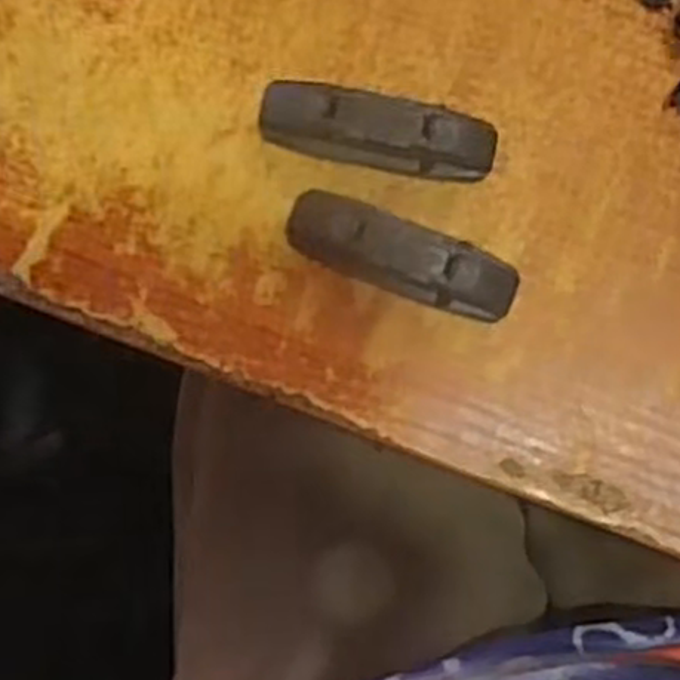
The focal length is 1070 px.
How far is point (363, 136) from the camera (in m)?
0.322
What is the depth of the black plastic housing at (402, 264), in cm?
33.2
